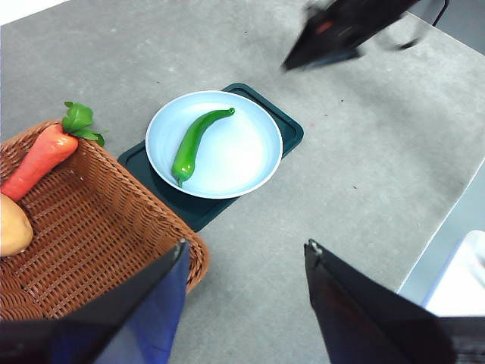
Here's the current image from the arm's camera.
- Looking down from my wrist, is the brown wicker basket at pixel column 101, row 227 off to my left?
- yes
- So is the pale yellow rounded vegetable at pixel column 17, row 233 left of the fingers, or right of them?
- left
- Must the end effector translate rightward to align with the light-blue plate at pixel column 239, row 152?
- no
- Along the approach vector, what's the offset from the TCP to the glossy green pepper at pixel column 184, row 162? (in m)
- roughly 0.338 m
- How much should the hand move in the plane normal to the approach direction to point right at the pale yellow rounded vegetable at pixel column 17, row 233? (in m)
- left by 0.249 m, then down by 0.110 m
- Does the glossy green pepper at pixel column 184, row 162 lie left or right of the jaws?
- left
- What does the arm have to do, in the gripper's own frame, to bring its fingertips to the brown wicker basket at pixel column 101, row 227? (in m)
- left by 0.182 m, then down by 0.131 m, then forward by 0.269 m
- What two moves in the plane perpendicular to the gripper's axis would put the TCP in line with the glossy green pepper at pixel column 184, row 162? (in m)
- left by 0.088 m, then down by 0.068 m
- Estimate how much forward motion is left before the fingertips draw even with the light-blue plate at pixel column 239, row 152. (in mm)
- roughly 399 mm
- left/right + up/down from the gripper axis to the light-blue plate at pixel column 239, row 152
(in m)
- left by 0.013 m, then down by 0.070 m
